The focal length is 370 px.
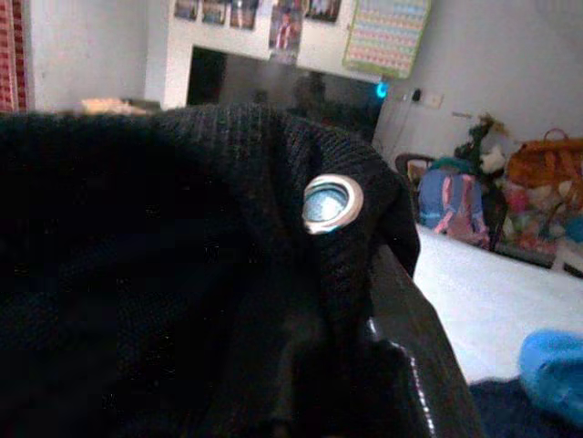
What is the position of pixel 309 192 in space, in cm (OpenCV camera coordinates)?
(0.4, -0.4, 7.4)

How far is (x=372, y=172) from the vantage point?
3.07 inches

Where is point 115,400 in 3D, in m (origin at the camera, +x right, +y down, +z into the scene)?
(-0.033, 0.035, 0.070)

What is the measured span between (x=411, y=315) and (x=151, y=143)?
5.3cm

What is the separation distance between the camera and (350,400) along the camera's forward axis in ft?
0.203

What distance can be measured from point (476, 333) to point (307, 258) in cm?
36.4

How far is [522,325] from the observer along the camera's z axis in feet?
1.295

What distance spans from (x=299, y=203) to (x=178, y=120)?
26 millimetres

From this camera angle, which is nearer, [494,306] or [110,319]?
[110,319]

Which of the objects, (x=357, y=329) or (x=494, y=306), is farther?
(x=494, y=306)

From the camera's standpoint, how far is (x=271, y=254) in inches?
2.65

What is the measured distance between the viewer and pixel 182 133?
2.54 inches

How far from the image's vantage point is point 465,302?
0.421 m

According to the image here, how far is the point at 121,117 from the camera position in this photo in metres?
0.062

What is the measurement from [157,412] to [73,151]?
5.1cm

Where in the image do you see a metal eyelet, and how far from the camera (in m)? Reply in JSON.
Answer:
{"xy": [332, 200], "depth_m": 0.071}

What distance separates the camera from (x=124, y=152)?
0.065 metres
